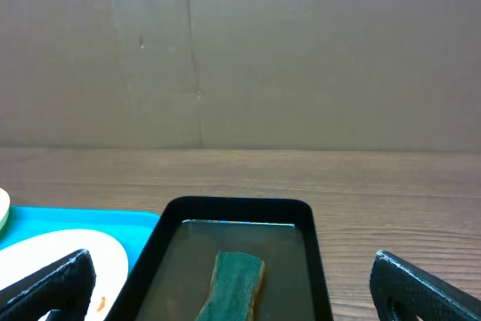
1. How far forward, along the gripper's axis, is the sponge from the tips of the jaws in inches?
5.2 inches or so.
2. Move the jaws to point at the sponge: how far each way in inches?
The offset is 0.2 inches right and 6.2 inches down.
